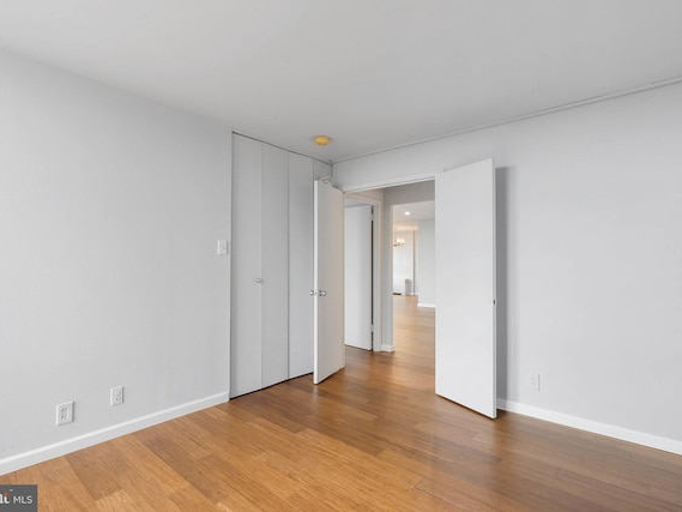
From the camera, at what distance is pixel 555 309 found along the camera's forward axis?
2797 mm

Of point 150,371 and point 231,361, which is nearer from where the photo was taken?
point 150,371

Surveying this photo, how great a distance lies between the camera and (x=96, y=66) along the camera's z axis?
2213 millimetres

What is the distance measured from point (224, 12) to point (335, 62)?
0.70 metres

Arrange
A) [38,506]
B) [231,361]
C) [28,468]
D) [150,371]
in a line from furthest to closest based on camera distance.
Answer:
[231,361]
[150,371]
[28,468]
[38,506]

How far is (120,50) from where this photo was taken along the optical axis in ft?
6.70

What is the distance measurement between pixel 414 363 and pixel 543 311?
1.90 m

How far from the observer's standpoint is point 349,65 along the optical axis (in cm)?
219

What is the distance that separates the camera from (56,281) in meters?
2.22

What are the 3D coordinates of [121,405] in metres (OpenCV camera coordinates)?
(-1.58, 1.08, 2.49)

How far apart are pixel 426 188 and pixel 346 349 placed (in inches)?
109

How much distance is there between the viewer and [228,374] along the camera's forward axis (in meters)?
3.16

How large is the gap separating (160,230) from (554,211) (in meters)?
3.15

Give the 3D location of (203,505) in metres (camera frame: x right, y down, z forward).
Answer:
(-0.70, 1.27, 1.77)

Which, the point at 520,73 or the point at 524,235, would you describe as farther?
the point at 524,235

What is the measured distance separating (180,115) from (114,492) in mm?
2635

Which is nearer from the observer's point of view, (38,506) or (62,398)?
(38,506)

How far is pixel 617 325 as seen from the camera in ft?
8.34

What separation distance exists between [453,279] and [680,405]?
1.69 meters

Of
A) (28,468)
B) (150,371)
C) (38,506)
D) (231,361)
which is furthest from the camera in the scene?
(231,361)

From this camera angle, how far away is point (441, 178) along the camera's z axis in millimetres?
3360

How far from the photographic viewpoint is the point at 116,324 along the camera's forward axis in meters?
2.48

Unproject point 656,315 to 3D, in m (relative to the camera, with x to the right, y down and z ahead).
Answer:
(2.17, 0.41, 2.41)
